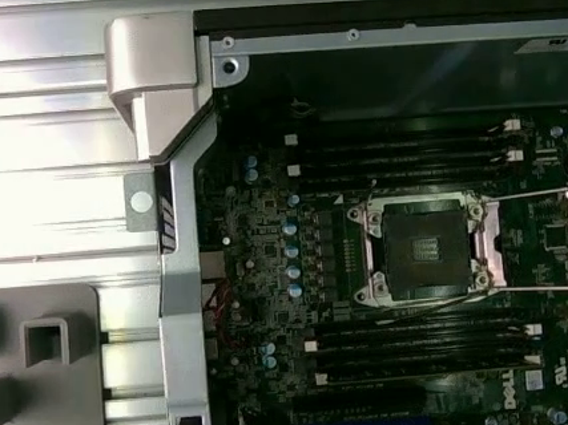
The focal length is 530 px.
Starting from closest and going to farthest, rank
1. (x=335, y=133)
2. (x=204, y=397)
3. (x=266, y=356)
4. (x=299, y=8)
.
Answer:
(x=204, y=397) → (x=299, y=8) → (x=266, y=356) → (x=335, y=133)

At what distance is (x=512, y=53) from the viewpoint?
0.856ft

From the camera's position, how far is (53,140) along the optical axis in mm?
364

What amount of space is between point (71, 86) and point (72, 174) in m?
0.063

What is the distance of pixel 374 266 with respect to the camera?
0.362m

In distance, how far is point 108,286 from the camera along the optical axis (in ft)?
1.175

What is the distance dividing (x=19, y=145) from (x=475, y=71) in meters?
0.296

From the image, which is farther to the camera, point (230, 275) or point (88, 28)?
point (88, 28)

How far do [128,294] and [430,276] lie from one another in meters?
0.208

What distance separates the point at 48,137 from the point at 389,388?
0.965 feet

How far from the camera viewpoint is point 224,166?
358 millimetres

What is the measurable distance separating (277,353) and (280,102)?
162mm

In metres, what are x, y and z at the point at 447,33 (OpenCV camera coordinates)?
(0.065, -0.072, 0.225)

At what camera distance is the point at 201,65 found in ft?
0.696

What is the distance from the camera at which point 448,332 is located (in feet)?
1.191

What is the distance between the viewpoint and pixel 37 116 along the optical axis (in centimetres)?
36.5

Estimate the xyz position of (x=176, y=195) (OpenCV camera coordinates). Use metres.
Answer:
(-0.045, -0.007, 0.218)

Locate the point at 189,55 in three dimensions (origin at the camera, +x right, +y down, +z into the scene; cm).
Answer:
(-3.7, -6.2, 20.9)

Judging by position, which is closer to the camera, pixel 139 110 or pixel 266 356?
pixel 139 110

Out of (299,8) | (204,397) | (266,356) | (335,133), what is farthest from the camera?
(335,133)

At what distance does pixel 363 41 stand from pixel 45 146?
247 millimetres

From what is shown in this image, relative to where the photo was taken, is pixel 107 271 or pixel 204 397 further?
pixel 107 271

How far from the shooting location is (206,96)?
8.32 inches
